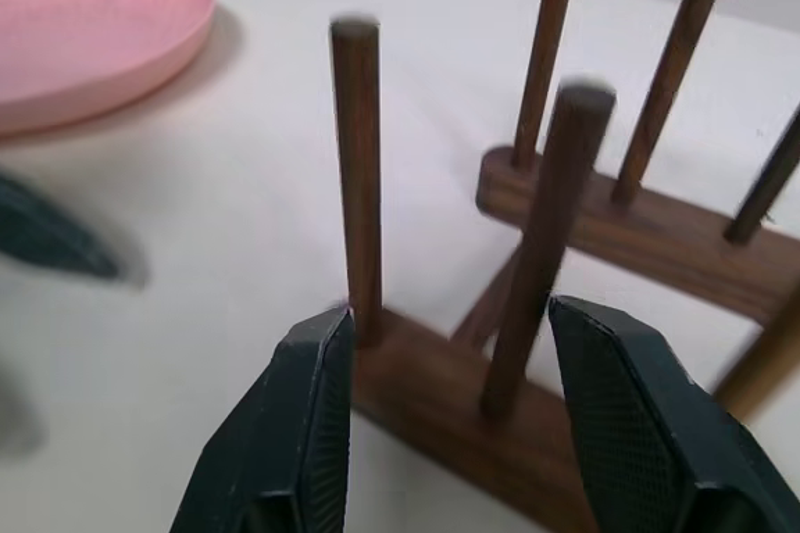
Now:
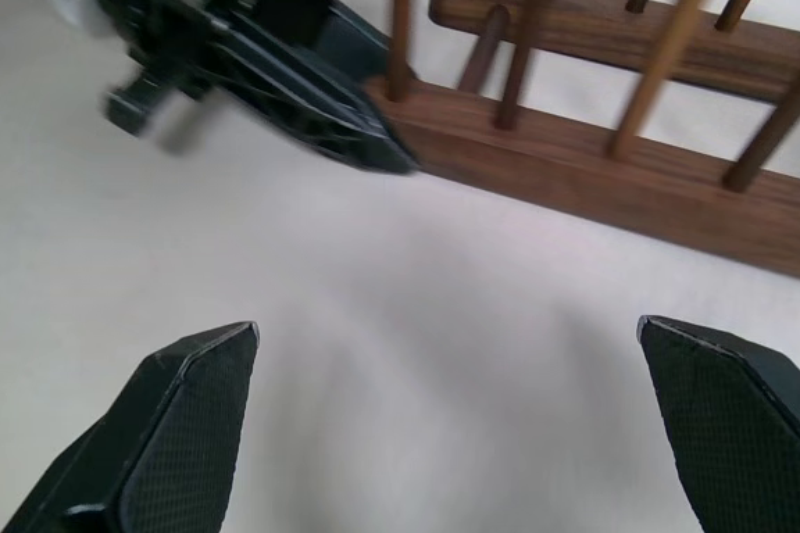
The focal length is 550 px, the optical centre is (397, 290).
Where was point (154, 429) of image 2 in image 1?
on the gripper
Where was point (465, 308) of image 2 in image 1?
out of view
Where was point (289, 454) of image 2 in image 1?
out of view
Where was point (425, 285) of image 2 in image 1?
out of view
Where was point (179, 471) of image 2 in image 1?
on the gripper
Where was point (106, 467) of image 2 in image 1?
on the gripper
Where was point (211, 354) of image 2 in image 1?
on the gripper
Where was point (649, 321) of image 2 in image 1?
on the gripper
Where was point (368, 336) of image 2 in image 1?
out of view
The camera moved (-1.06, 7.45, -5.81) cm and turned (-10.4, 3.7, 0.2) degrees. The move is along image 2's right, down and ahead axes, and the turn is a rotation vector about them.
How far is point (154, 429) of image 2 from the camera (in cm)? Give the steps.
Same point in image 1: it moves with the camera, so can't triangulate
Depth by eye ≈ 6.4 cm
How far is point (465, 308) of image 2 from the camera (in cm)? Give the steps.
Same point in image 1: out of view, so can't triangulate
Depth by eye ≈ 16.6 cm
